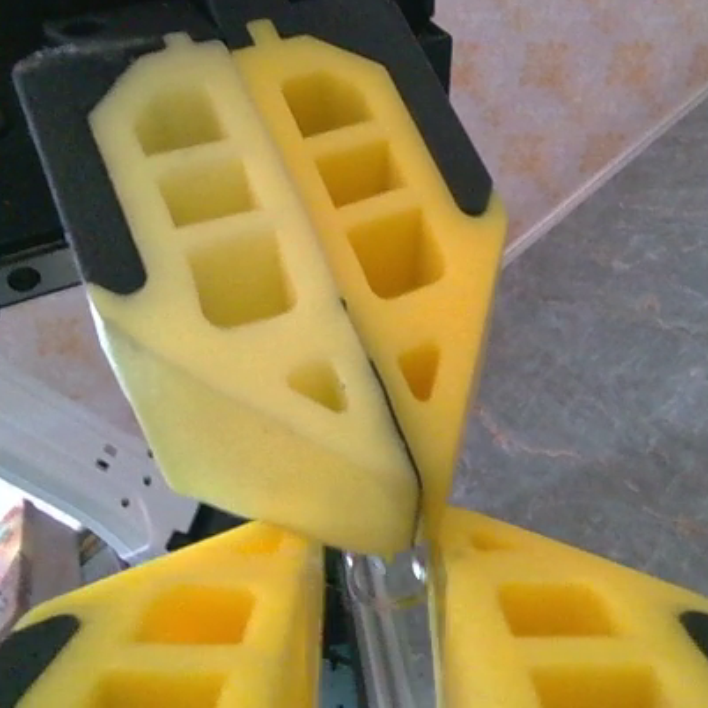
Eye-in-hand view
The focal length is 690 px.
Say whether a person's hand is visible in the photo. No, no hand is visible.
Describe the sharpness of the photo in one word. Soft
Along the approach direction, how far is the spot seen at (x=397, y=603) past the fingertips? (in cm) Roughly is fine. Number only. 26
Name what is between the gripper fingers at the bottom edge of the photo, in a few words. A clear, glass-like tube
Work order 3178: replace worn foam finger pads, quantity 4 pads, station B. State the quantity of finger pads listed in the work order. 4 pads
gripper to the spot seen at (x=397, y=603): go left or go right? right
